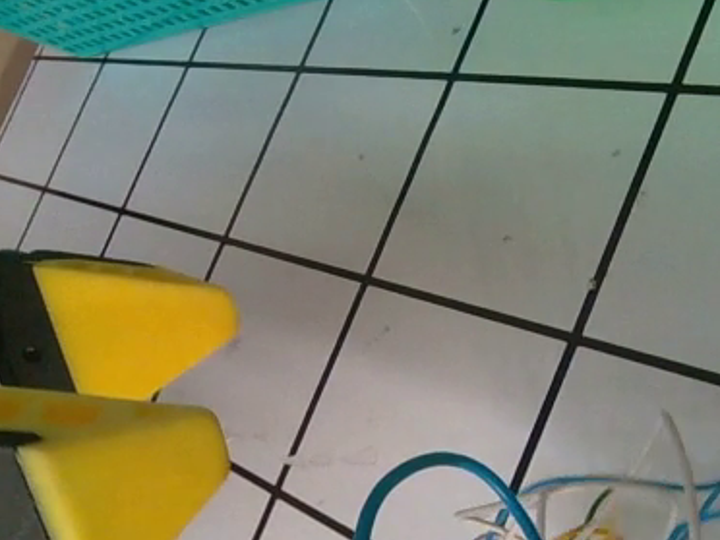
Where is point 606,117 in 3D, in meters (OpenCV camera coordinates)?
(0.094, -0.058, 0.302)

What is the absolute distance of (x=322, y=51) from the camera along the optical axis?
0.413m

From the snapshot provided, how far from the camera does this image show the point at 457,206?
0.325 meters

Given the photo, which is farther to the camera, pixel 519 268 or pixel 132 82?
pixel 132 82

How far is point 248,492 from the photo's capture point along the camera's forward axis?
0.330m

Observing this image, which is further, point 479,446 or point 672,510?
point 479,446

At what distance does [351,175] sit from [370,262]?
50 millimetres

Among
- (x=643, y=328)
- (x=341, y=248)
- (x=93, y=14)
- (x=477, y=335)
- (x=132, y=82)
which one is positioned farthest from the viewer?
(x=132, y=82)

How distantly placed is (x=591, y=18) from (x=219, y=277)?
209mm

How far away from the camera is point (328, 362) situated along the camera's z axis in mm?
333

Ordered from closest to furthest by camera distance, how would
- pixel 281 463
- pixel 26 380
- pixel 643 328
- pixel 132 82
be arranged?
pixel 26 380 → pixel 643 328 → pixel 281 463 → pixel 132 82

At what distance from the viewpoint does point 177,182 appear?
44.5 centimetres

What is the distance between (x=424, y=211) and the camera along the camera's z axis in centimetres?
33.4

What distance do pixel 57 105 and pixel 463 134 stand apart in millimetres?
354

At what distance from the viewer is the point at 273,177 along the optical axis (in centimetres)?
39.8

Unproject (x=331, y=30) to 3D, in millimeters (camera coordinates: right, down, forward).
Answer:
(-15, -125, 414)

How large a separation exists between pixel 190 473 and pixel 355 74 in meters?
0.290

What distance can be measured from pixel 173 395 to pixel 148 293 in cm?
16.0

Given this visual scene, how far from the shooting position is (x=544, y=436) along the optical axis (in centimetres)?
26.6

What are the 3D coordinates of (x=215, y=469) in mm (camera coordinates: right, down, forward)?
(-27, 38, 141)

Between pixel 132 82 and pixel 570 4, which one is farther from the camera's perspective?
pixel 132 82

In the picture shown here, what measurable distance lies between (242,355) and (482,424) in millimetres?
132

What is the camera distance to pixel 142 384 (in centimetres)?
23.9
